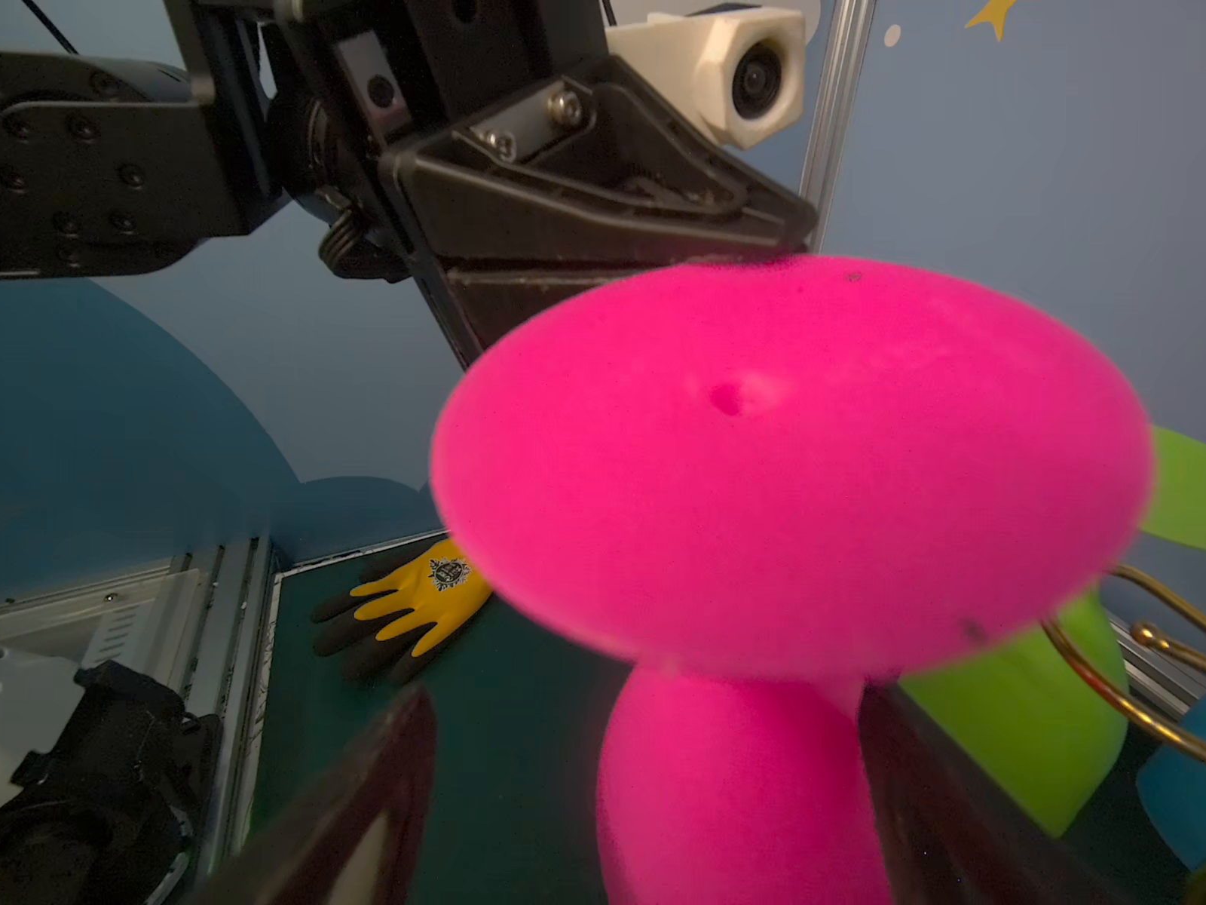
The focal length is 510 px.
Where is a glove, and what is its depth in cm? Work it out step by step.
Location: (402, 611)
Edges: (381, 578), (425, 663)
Size in pixels = √((425 - 381)² + (663 - 578)²) = 96 px
Real size ≈ 9.4 cm
Depth = focal length · real size / size in pixels = 510 · 9.4 / 96 = 49.9 cm
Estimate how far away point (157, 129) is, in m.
0.151
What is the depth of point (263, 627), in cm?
52.3
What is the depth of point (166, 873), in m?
0.332
